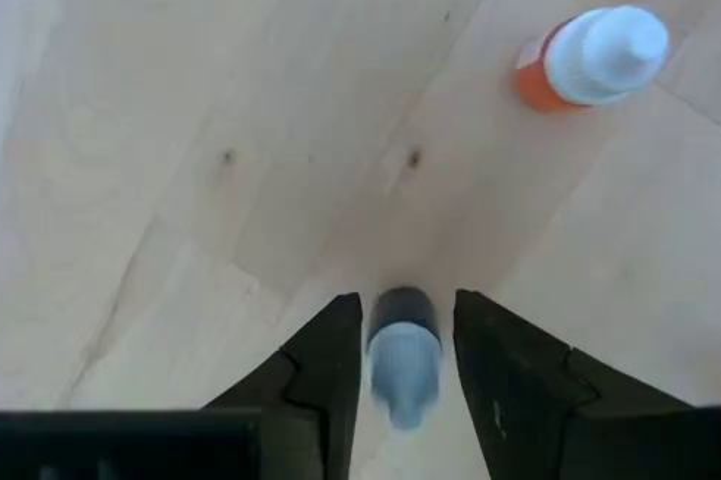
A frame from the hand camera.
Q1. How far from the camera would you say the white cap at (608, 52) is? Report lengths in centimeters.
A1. Maybe 7.9 cm.

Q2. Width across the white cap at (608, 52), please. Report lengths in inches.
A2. Just about 0.6 in.

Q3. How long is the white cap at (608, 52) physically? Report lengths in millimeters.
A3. close to 23 mm

